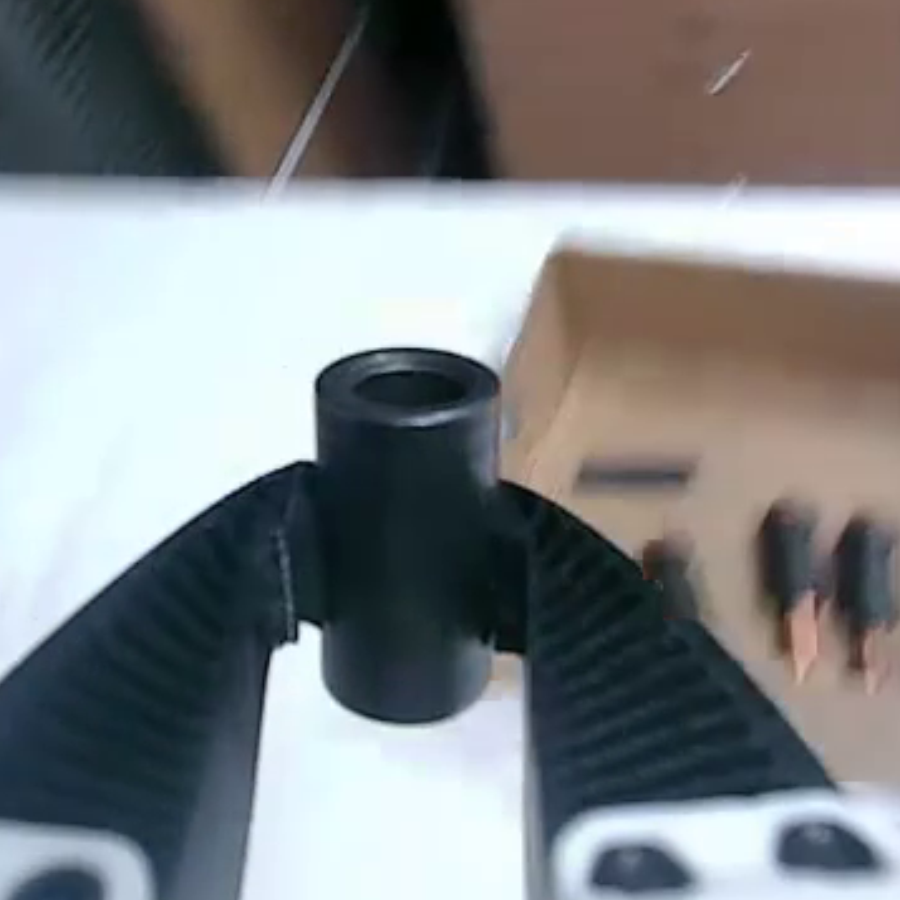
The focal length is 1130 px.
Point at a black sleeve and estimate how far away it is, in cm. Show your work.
Pixel: (409, 492)
Endpoints: (389, 722), (395, 349)
Size in pixels = √((395 − 389)² + (722 − 349)²) = 373 px
True size ≈ 4.6 cm
Distance = focal length × true size ÷ size in pixels = 1130 × 4.6 ÷ 373 = 13.9 cm
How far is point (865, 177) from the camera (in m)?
1.698
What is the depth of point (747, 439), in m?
0.491
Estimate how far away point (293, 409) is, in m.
0.559
